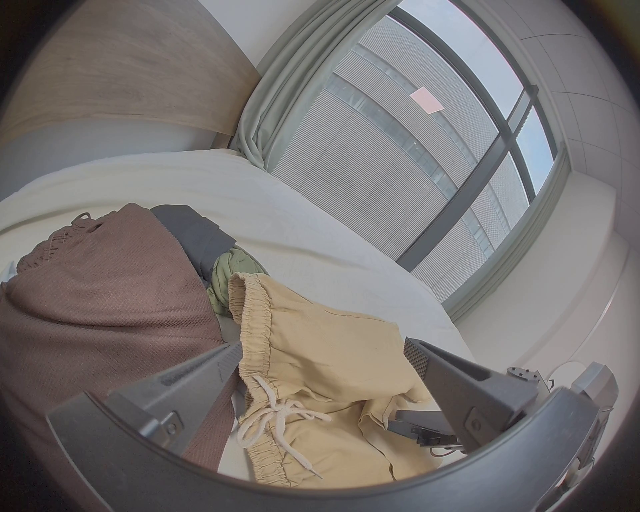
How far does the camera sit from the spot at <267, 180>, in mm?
Approximately 851 mm.
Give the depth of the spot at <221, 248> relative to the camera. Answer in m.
Approximately 0.237 m.
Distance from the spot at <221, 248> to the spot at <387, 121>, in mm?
Approximately 1277 mm.
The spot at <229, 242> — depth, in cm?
Approximately 26.8 cm.
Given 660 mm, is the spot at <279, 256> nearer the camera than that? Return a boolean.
True
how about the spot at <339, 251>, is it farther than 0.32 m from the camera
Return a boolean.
True
